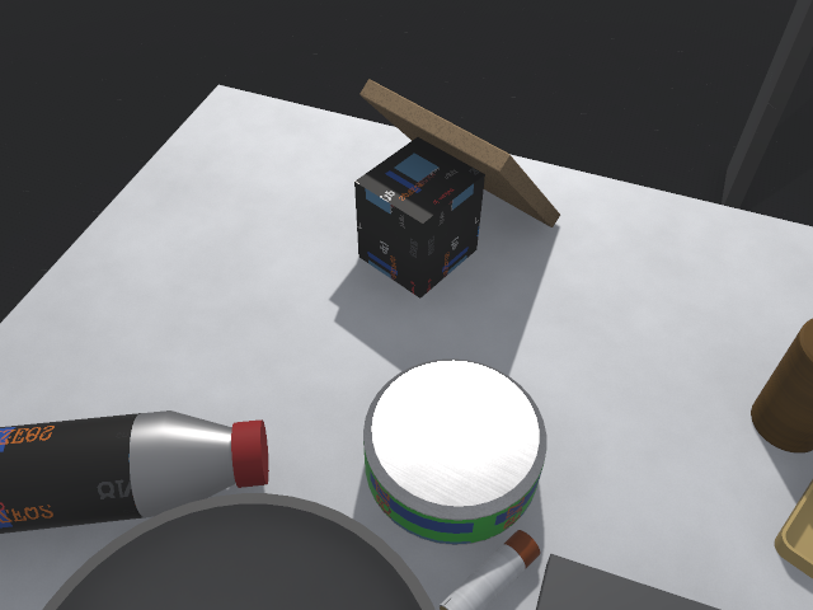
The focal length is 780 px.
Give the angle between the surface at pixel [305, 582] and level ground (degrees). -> 30 deg
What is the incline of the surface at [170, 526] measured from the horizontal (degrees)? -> 83 deg
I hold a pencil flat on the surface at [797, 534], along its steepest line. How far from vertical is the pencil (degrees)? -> 90 deg
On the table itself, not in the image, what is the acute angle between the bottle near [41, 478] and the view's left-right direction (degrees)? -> 7 deg
